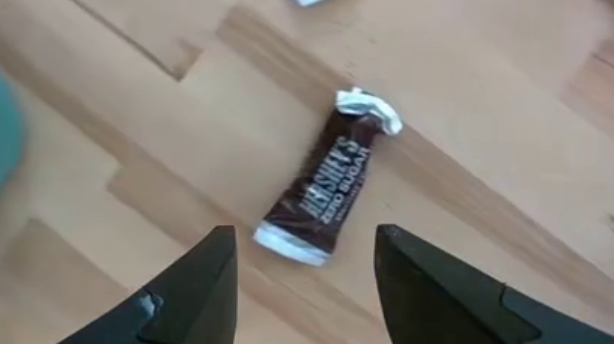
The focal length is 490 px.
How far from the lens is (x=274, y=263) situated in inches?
8.29

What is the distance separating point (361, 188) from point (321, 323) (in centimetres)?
6.1

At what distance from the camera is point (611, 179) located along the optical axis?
0.203 meters

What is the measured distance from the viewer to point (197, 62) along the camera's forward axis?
0.207 m

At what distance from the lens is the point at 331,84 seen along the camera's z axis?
0.206 meters

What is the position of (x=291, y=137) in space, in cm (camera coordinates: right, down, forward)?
(-0.7, -1.5, 20.7)

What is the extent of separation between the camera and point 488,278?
0.271 ft

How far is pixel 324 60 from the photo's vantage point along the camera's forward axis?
0.205 m

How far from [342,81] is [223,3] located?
6.1 centimetres

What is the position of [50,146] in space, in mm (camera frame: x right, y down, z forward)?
(-115, -12, 211)

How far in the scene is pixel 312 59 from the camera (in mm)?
205

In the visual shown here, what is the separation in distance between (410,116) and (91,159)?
0.457 ft

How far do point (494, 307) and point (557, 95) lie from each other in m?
0.158

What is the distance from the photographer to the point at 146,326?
6.1cm

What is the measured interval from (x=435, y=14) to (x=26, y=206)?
19.7 centimetres

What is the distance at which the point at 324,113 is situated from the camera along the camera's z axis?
20.6 centimetres

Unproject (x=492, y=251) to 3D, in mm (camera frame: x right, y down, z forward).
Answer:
(76, 33, 206)

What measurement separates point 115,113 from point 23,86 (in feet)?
0.148
